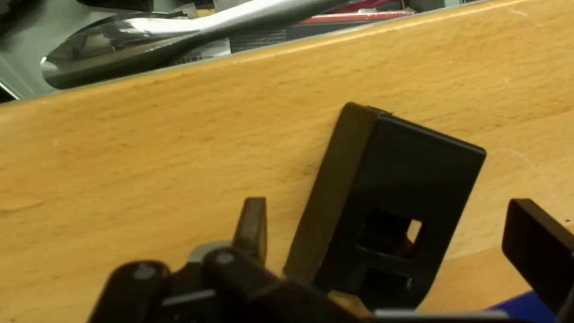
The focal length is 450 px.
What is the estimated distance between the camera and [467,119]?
0.201 meters

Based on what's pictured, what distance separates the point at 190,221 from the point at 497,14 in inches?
6.35

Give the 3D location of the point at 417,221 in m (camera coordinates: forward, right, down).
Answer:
(0.165, 0.049, 0.022)

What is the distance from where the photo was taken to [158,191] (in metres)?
0.188

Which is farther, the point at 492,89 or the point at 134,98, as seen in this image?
the point at 492,89

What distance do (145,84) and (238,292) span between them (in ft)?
0.346

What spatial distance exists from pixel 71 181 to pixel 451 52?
0.168 metres

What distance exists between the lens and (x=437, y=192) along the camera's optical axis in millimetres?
159

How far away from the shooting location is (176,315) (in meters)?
0.111

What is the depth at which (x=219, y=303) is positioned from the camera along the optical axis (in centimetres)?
11.3

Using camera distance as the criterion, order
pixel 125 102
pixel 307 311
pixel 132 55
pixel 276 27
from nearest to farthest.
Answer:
1. pixel 307 311
2. pixel 125 102
3. pixel 132 55
4. pixel 276 27

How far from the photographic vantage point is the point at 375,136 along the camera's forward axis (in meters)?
0.150

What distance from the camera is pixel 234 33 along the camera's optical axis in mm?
281

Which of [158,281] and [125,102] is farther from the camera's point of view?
[125,102]

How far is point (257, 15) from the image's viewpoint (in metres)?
0.283

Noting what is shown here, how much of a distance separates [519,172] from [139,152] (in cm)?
17.4

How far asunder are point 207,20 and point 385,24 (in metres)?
0.127

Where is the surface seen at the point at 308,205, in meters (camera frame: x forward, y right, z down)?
(0.198, 0.009, 0.019)

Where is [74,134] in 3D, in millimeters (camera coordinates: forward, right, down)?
(177, -83, -10)

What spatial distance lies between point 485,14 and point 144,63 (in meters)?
0.189

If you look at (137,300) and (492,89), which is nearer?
(137,300)

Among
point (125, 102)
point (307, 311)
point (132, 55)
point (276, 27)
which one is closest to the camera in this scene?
point (307, 311)

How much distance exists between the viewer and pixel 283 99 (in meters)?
0.187
